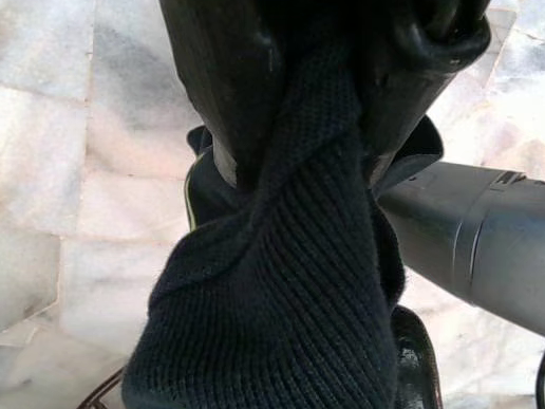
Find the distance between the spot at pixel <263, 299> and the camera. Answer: 60 millimetres.
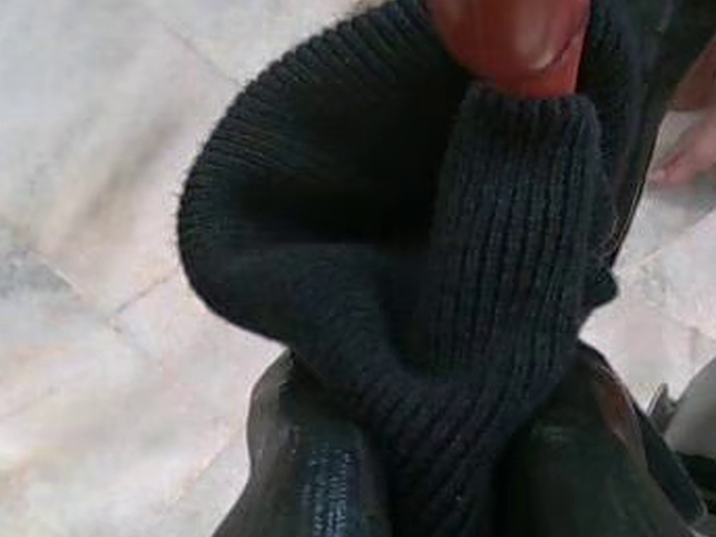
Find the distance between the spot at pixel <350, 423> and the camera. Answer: 69 millimetres.
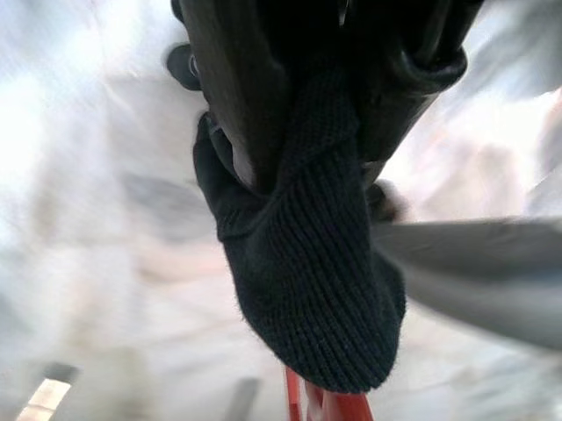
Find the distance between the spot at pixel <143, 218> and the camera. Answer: 693 millimetres.
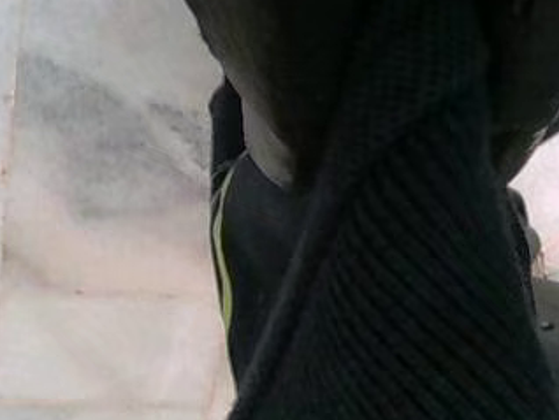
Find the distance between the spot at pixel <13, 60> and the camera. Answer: 696 millimetres.
